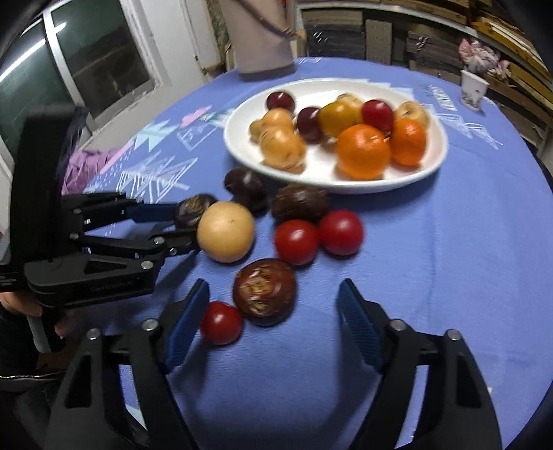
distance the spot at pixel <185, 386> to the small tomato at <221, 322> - 6.1 cm
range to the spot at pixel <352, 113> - 16.4 cm
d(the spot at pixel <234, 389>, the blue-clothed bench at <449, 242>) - 19.0 cm
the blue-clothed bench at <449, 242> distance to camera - 12.7 cm
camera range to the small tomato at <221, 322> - 11.1 cm
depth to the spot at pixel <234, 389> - 10.2 cm
